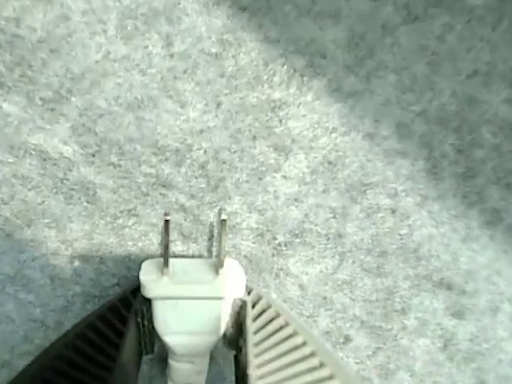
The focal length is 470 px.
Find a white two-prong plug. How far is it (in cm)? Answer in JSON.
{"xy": [191, 291], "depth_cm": 11.3}
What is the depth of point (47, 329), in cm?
13.0
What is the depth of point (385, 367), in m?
0.14
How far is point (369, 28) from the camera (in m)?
0.11
